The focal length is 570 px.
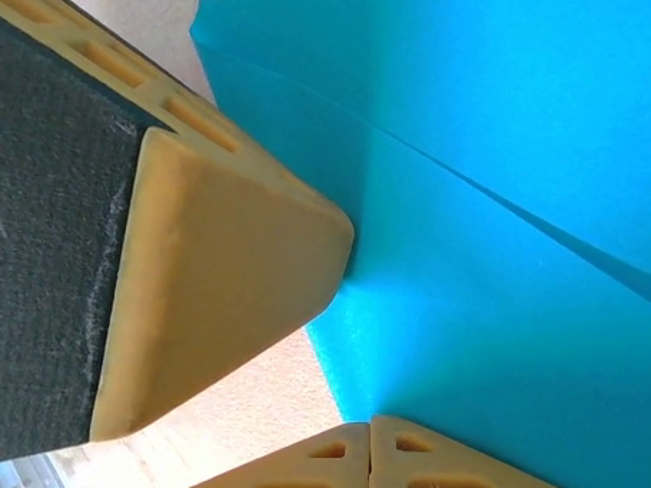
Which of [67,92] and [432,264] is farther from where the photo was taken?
[432,264]

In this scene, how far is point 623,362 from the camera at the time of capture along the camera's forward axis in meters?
0.06

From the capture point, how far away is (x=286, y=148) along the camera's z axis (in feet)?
0.31

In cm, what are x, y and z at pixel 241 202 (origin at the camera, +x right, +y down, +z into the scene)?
(-0.9, -0.4, 6.1)

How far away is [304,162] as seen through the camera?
92 millimetres

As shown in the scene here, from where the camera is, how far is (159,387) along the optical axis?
0.06m

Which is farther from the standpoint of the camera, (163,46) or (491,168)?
(163,46)

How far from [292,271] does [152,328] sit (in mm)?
21

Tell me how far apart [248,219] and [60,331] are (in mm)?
22

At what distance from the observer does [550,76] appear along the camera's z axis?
59mm

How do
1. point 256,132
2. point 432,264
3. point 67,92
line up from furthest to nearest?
1. point 256,132
2. point 432,264
3. point 67,92

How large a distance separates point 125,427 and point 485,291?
1.80 inches

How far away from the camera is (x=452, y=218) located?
0.07 m

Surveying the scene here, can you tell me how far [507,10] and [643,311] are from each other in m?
0.04

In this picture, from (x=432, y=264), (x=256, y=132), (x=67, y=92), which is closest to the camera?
(x=67, y=92)

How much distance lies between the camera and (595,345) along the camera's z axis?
0.06 metres

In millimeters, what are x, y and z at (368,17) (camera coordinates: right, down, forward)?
(6, -30, 75)

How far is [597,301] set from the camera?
62 millimetres

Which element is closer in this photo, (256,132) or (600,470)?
(600,470)

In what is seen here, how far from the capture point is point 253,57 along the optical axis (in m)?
0.10

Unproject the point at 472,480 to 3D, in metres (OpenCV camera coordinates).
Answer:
(0.019, 0.030, 0.070)

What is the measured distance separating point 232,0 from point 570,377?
78 mm

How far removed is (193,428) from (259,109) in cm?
9.2
